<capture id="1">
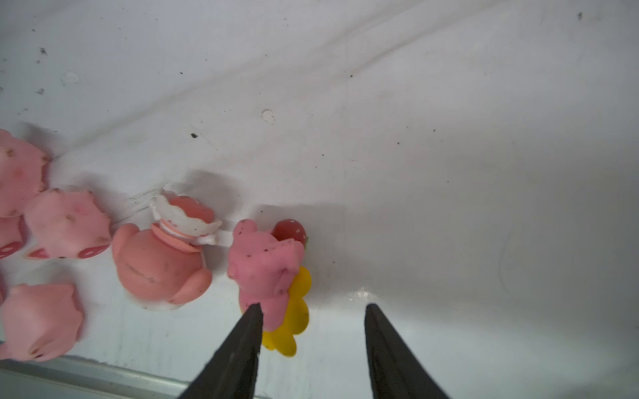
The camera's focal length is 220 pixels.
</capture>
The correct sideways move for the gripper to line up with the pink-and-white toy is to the left.
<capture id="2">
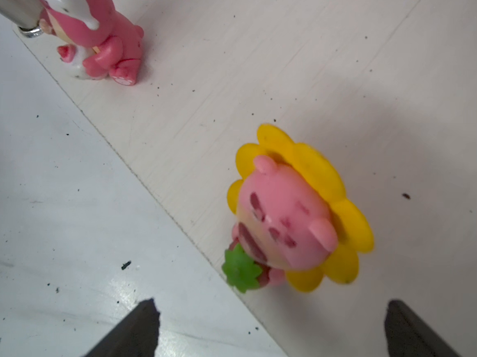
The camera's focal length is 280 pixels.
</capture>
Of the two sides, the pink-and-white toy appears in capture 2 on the left.
